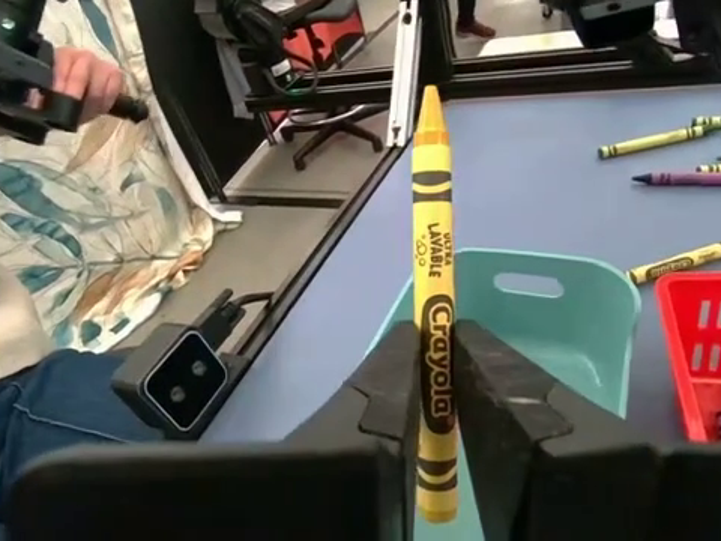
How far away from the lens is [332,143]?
2.43 m

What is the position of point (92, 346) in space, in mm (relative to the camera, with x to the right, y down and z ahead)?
(-908, 258, 1706)

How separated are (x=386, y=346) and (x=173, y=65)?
7.442 feet

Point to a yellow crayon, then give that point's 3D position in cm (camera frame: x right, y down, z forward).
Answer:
(430,256), at (1.5, -0.3, 10.2)

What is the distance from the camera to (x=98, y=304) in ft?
6.16

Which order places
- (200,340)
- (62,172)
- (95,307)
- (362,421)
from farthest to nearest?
(95,307), (62,172), (200,340), (362,421)

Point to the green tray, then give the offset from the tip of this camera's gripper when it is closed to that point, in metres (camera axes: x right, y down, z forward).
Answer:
(555,307), offset (0.080, 0.000, 0.130)

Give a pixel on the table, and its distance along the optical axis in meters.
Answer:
(314,331), 0.322 meters

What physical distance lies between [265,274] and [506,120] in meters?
1.38

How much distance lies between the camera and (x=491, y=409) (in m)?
0.08

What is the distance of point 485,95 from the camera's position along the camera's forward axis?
52.2cm

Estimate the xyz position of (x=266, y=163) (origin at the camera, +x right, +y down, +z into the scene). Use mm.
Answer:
(-460, -531, 2446)

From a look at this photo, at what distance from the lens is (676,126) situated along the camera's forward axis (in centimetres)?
38.5

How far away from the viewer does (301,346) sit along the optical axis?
1.031 ft

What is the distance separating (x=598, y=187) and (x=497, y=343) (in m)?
0.31

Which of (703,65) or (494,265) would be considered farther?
(703,65)

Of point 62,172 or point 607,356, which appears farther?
point 62,172

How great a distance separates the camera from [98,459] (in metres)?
0.04

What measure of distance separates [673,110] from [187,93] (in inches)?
81.90

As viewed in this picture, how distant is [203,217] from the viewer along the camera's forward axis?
83.89 inches
